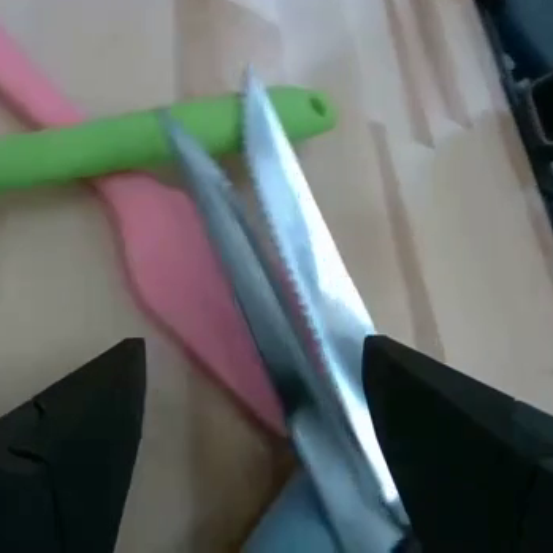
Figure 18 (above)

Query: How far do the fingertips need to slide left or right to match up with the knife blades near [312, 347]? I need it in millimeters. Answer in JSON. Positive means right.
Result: {"right_mm": 13}
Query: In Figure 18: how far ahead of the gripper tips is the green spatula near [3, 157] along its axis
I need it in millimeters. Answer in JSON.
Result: {"value_mm": 6}
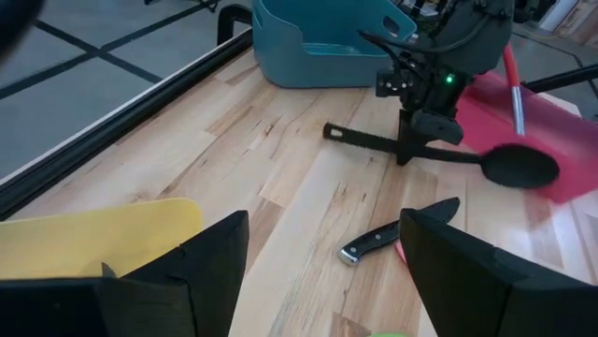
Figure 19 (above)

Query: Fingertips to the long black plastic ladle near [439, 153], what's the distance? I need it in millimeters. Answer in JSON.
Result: {"value_mm": 430}
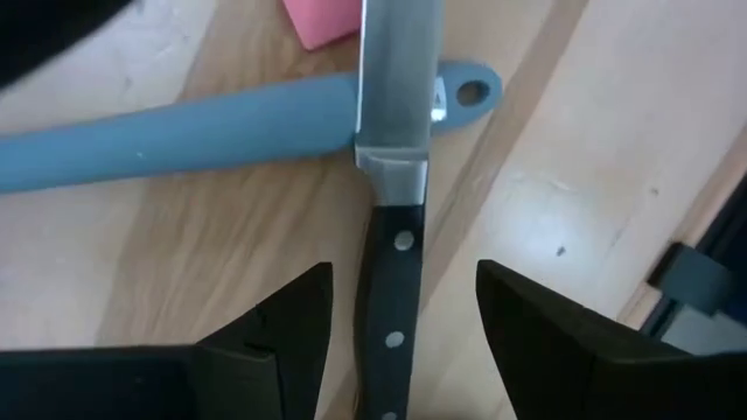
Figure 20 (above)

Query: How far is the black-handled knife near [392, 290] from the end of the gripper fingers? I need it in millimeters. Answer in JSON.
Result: {"value_mm": 9}
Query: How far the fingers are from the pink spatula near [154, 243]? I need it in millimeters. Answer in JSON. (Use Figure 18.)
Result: {"value_mm": 36}
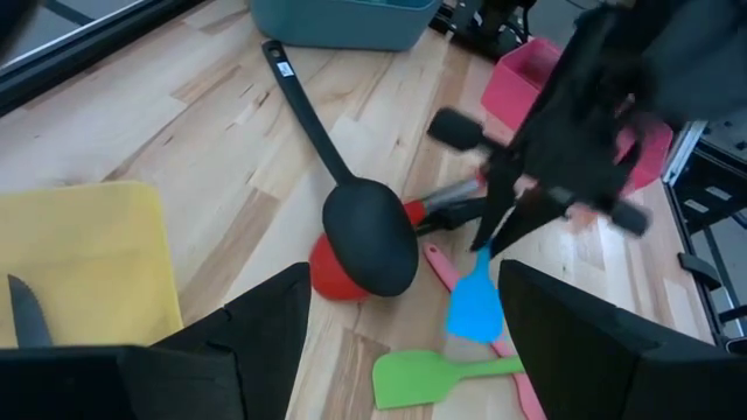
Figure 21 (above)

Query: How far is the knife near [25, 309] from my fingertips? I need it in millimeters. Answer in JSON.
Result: {"value_mm": 252}
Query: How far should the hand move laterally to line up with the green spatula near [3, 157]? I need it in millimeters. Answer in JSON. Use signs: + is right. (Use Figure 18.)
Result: {"right_mm": -52}
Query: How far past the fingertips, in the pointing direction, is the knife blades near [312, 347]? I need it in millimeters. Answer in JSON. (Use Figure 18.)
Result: {"value_mm": 10}
